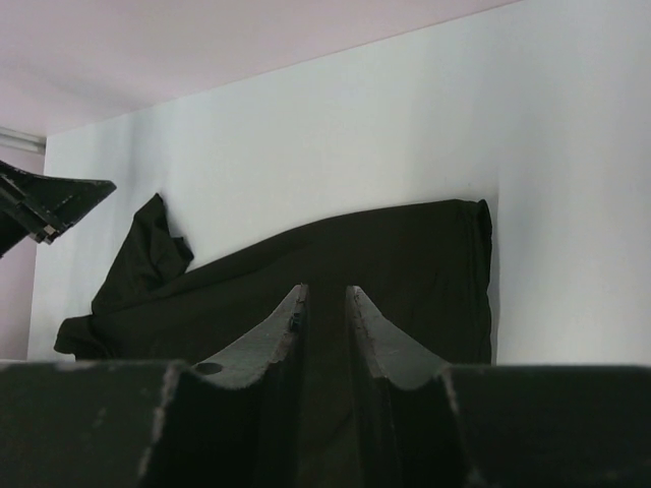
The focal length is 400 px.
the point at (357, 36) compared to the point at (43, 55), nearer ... point at (357, 36)
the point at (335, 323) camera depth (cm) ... 38.2
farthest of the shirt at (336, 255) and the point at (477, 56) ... shirt at (336, 255)
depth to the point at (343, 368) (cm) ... 37.4
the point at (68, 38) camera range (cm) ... 39.6
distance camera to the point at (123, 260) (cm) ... 58.8
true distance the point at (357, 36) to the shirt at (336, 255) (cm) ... 21.1
